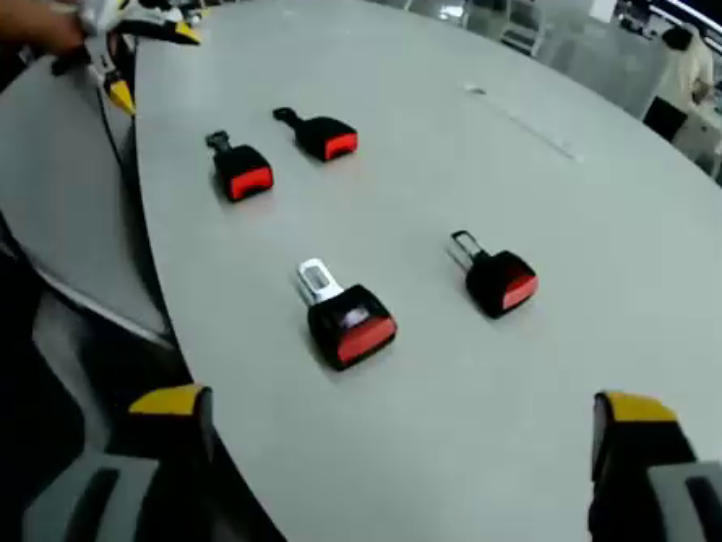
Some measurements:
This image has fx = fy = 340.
> At what distance from the camera does point (356, 234) appear?
(A) 25.3 inches
(B) 5.6 inches
(C) 2.7 inches
(D) 11.9 inches
D
> Between point (434, 406) and point (307, 73), how much farther out is the latter?
(A) 13.5 inches
(B) 22.0 inches
(C) 8.3 inches
A
> What is the depth value of point (586, 403)?
(A) 30.3 inches
(B) 8.3 inches
(C) 12.8 inches
(D) 19.7 inches
B
> Give me the direct distance from point (571, 26) to point (279, 440).
(A) 25.8 inches
(B) 53.4 inches
B
> How much is the distance from point (434, 406) to point (586, 403)?
(A) 5.0 inches
(B) 8.8 inches
A
> Point (307, 73) and point (664, 221): distance?
(A) 41.1 inches
(B) 26.8 inches
(C) 63.1 inches
B
> Tell me which of point (279, 440) and point (571, 26) is more distant from the lens.
(A) point (279, 440)
(B) point (571, 26)
B
> I want to know how far point (664, 221) is from the camera.
(A) 5.5 inches
(B) 15.2 inches
(C) 9.1 inches
B
